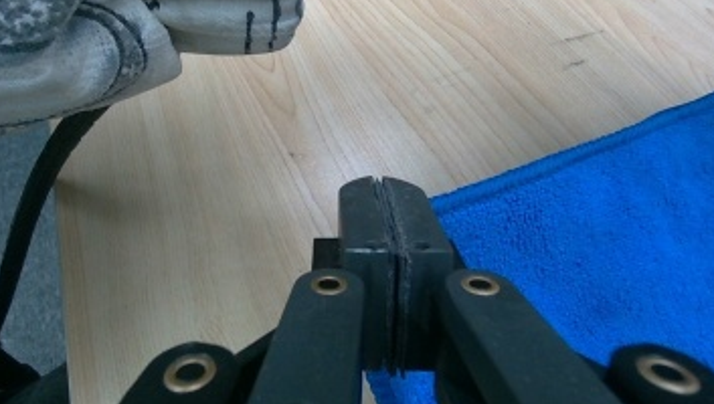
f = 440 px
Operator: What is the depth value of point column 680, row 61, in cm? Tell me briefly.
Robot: Looking through the camera, point column 680, row 61 is about 27.1 cm away.
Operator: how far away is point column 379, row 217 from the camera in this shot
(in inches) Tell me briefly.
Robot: The distance from the camera to point column 379, row 217 is 3.6 in.
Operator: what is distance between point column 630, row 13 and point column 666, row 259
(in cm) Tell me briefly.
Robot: A string stretched from point column 630, row 13 to point column 666, row 259 would measure 18.9 cm.
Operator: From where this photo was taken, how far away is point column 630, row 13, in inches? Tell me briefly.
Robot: Relative to the camera, point column 630, row 13 sits at a depth of 11.7 in.
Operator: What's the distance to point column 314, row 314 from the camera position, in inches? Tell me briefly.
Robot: The z-distance from the camera to point column 314, row 314 is 2.5 in.
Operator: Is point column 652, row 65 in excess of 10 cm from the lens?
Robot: Yep.
